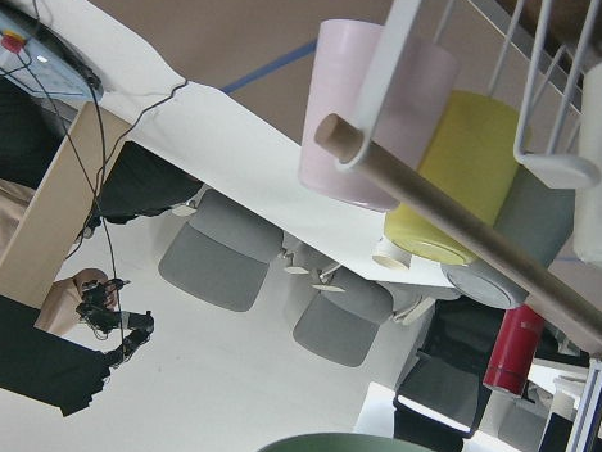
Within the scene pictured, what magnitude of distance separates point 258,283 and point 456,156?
2300 millimetres

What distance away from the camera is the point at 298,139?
684mm

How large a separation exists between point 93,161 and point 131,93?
0.187 m

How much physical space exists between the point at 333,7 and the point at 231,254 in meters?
2.147

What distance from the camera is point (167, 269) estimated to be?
7.861 feet

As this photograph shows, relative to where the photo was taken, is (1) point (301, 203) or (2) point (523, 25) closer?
(2) point (523, 25)

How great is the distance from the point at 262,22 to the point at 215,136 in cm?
60.6

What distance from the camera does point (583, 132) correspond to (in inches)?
10.67

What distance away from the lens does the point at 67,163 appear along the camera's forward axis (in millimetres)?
1139

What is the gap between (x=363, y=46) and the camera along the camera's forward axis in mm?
285

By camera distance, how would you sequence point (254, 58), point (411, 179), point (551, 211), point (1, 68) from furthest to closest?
point (1, 68)
point (254, 58)
point (551, 211)
point (411, 179)

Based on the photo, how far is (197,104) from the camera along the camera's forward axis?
979 mm

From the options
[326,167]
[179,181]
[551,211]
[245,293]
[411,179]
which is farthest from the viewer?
[245,293]

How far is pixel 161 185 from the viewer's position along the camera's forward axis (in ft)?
4.701

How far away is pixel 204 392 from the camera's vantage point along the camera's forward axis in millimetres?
2664

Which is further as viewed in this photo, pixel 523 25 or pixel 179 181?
pixel 179 181

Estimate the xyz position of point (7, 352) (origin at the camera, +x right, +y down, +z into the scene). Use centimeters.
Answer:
(-52.8, 22.7, 106.9)

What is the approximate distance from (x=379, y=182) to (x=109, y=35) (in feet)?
2.440

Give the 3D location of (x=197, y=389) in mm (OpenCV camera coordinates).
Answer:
(-465, 733, 2649)

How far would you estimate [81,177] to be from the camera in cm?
115.0

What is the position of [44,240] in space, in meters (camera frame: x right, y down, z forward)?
(-0.476, 0.028, 1.114)

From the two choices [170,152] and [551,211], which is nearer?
[551,211]

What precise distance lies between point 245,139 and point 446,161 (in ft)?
2.435
